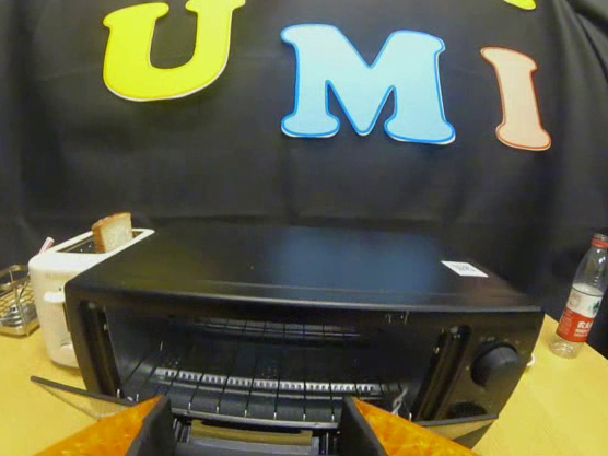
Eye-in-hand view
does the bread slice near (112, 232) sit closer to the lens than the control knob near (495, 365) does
no
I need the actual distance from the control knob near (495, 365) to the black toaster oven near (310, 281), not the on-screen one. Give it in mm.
146 mm
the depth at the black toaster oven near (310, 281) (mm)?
227 mm
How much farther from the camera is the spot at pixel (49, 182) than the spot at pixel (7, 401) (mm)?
421 mm
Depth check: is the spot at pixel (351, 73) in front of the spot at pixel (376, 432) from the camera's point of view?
no
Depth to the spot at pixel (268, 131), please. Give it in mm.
686 mm
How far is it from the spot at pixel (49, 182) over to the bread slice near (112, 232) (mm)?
405 mm
